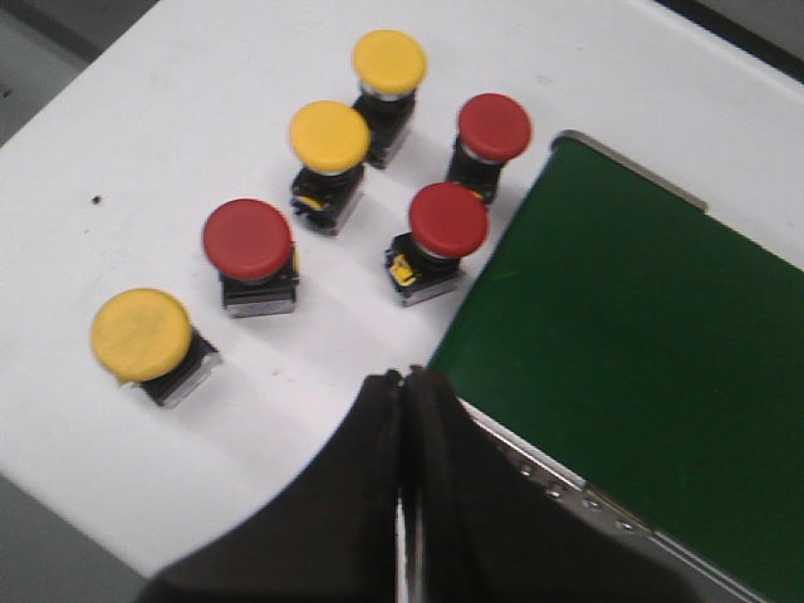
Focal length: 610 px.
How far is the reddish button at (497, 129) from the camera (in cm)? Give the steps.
True size ≈ 3.7 cm
Endpoints: (469, 101), (520, 152)
Size in pixels = √((520 - 469)² + (152 - 101)²) = 72 px
Depth = focal length × true size / size in pixels = 610 × 3.7 / 72 = 31.3 cm
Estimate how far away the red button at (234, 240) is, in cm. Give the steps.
True size ≈ 3.7 cm
Endpoints: (204, 246), (289, 232)
Size in pixels = √((289 - 204)² + (246 - 232)²) = 86 px
Depth = focal length × true size / size in pixels = 610 × 3.7 / 86 = 26.2 cm
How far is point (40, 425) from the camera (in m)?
0.300
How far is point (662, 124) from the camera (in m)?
0.414
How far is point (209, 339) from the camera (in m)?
0.326
